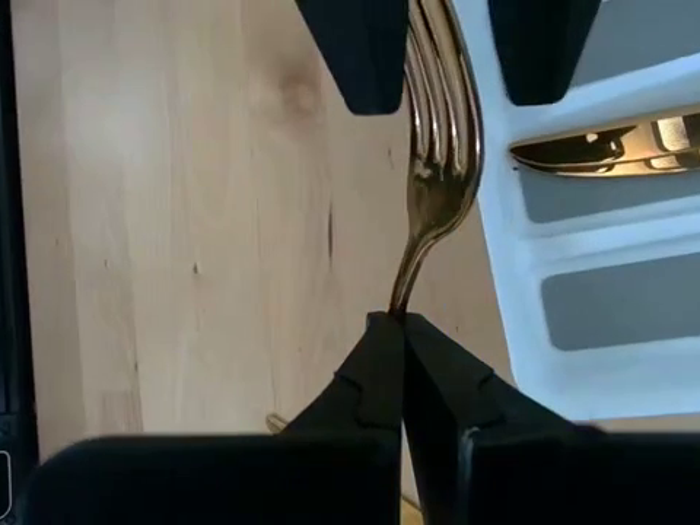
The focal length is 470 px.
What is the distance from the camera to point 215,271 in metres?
0.280

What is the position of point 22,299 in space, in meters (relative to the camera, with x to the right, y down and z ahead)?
(-0.229, 0.026, 0.332)

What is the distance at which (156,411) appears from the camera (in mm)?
292

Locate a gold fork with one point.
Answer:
(436, 102)

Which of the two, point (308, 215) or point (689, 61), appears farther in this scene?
point (308, 215)

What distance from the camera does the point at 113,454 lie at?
0.034m

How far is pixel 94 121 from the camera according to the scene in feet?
1.025

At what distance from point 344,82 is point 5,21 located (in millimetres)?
390

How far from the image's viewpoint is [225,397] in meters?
0.276

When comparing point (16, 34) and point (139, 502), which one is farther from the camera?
point (16, 34)

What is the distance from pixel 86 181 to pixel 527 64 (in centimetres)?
30.6

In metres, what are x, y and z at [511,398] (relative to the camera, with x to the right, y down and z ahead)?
(0.023, 0.019, 0.067)

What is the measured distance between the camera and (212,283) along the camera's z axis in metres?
0.280

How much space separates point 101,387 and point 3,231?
13.4 centimetres

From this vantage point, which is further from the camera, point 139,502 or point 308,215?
point 308,215

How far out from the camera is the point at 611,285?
0.677 ft

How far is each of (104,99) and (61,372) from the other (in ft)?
0.600

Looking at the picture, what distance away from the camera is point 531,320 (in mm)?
216
